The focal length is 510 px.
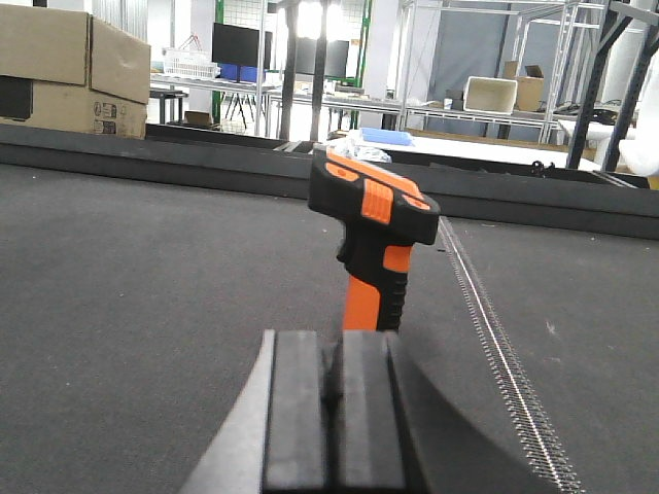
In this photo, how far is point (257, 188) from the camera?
97.4 cm

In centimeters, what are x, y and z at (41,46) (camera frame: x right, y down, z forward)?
(-53.4, -34.6, 95.8)

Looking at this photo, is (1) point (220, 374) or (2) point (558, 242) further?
(2) point (558, 242)

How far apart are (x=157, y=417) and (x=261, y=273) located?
27.2 centimetres

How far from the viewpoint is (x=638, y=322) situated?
582 mm

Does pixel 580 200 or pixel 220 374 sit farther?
pixel 580 200

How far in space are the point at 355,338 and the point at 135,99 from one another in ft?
3.926

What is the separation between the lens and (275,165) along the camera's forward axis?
0.957 metres

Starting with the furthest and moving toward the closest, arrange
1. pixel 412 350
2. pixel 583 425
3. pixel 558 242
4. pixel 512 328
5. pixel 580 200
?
pixel 580 200
pixel 558 242
pixel 512 328
pixel 412 350
pixel 583 425

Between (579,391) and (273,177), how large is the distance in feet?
2.170

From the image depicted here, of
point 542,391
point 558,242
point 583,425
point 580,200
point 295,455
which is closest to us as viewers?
point 295,455

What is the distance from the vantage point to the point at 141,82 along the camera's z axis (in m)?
1.186

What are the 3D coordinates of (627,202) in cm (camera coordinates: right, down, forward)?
(52.9, -5.2, 90.5)

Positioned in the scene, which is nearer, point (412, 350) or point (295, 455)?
point (295, 455)

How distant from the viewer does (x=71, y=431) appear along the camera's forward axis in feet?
1.095

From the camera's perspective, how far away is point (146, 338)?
0.451 metres

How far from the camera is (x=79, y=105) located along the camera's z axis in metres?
0.987

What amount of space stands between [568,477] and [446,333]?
189 mm

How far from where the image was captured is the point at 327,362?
4.18 inches

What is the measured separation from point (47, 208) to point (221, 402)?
54.7 cm

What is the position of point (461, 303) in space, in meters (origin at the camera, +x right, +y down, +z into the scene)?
(0.154, 0.082, 0.585)

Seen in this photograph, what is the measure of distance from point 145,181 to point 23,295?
50.4 cm

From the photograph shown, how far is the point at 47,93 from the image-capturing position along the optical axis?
3.226 ft
